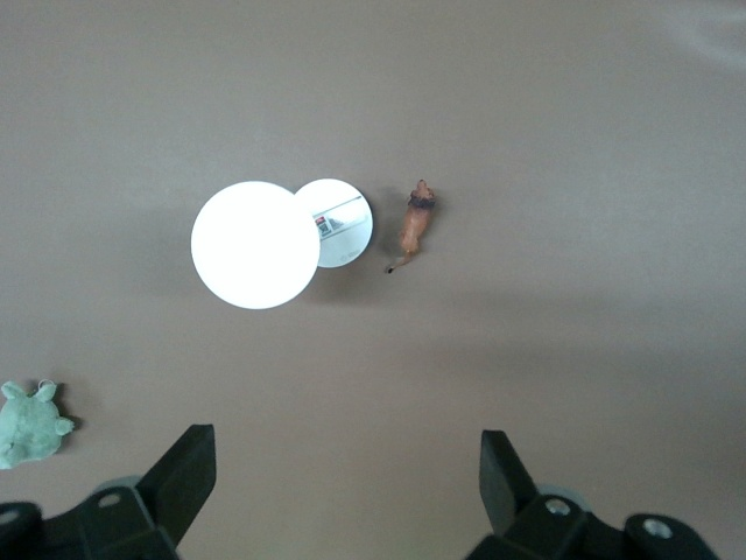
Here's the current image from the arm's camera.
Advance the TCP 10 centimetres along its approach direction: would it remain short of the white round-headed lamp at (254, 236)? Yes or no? yes
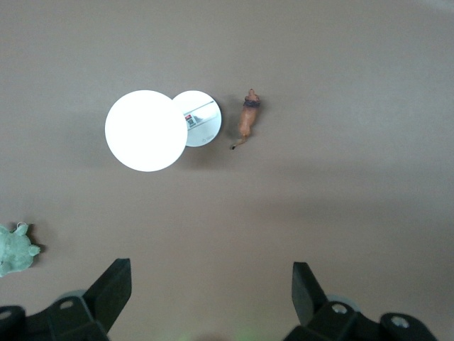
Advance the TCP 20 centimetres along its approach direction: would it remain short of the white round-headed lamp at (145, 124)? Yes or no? yes
